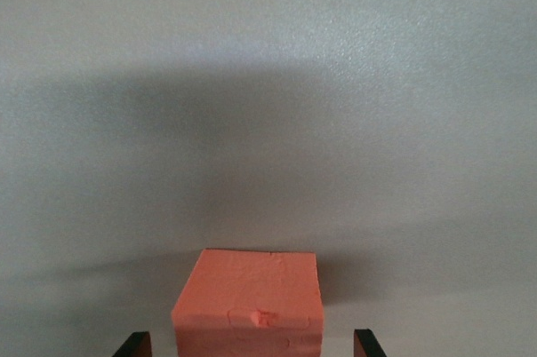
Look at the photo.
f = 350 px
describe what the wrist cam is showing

A reddish-orange block sits on a plain grey surface at the bottom of the frame, with dark gripper tips on either side of it.

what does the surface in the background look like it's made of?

It looks like smooth grey metal or a painted panel with a slight sheen.

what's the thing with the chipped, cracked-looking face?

It's a block with a reddish-orange finish.

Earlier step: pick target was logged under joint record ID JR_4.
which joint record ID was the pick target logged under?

It was logged under JR_4.

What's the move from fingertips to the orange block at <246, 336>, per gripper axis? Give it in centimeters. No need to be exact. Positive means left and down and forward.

+0, -1, -3

